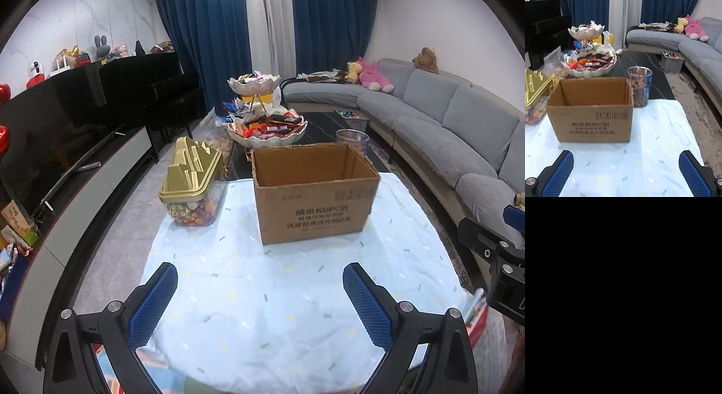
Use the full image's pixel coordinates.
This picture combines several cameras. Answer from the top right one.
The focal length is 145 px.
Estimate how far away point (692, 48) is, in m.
1.464
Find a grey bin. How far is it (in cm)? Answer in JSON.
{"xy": [672, 61], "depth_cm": 170.3}
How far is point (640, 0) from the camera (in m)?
2.082
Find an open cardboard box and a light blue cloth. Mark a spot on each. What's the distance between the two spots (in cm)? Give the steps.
Open cardboard box: pixel (591, 113), depth ≈ 35.3 cm
Light blue cloth: pixel (624, 174), depth ≈ 36.3 cm
Gap across the image ≈ 18.4 cm
Depth gap = 36.3 − 35.3 = 1.0 cm
Straight-line distance = √(gap across the image² + depth gap²) = √(18.4² + 1.0²) = 18.4 cm
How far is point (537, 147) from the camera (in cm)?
40.2
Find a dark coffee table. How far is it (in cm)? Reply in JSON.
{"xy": [659, 80], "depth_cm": 78.0}
